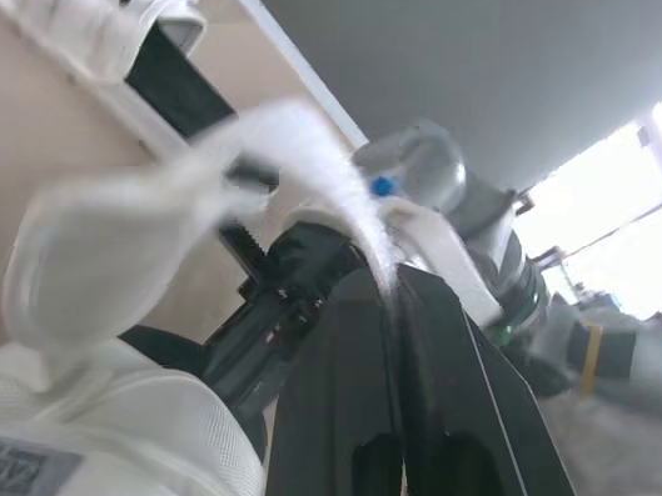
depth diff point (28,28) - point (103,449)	5.9 inches
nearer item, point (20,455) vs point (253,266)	point (20,455)
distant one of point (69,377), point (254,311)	point (254,311)
